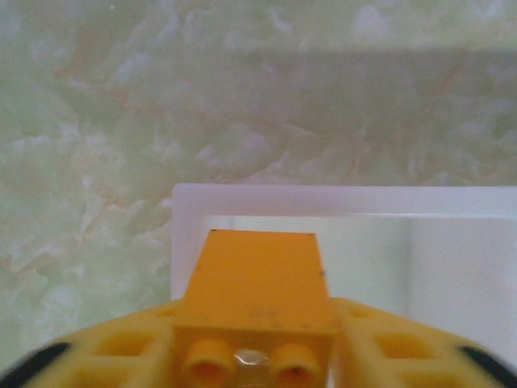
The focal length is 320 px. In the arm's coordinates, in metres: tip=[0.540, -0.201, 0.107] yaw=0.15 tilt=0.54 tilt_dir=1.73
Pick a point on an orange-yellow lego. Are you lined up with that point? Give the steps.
Orange-yellow lego: at (258, 275)
Going straight down, the gripper lands at: (262, 293)
Offset right in the picture ≈ -0.001 m
Offset up in the picture ≈ 0.008 m
Picture right, in the arm's axes = (cos(yaw), sin(yaw)) = (cos(0.15), sin(0.15)) = (0.989, 0.149)
Picture up, in the arm's axes = (-sin(yaw), cos(yaw)) = (-0.149, 0.989)
Move = offset right × picture right + offset up × picture up = -0.001 × (0.989, 0.149) + 0.008 × (-0.149, 0.989) = (-0.002, 0.008) m
Goal = tip + move = (0.540, -0.201) + (-0.002, 0.008) = (0.538, -0.193) m
Distance to move = √((-0.002)² + 0.008²) = 0.008 m
Lined up (within 0.02 m)? 0.008 < 0.02, so yes
